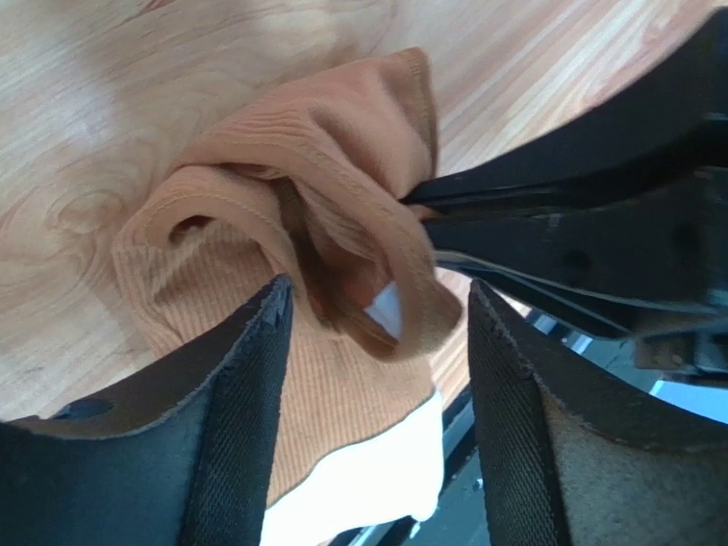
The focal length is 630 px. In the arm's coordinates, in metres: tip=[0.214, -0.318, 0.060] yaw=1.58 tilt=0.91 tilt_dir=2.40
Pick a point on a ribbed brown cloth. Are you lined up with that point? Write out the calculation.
Ribbed brown cloth: at (271, 204)
Spot straight below the gripper: (377, 293)
Error right in the picture: about -0.020 m
Error up in the picture: about 0.022 m
Picture right, in the arm's axes = (cos(yaw), sin(yaw)) = (cos(1.58), sin(1.58)) = (-0.009, 1.000)
Picture up, in the arm's axes = (-sin(yaw), cos(yaw)) = (-1.000, -0.009)
Move = error right * picture right + error up * picture up = -0.020 * (-0.009, 1.000) + 0.022 * (-1.000, -0.009) = (-0.022, -0.020) m
New position = tip + move = (0.214, -0.318) + (-0.022, -0.020) = (0.192, -0.338) m
Distance to move = sqrt((-0.022)^2 + (-0.020)^2) = 0.030 m
Lined up (within 0.02 m)? 0.030 >= 0.02, so no
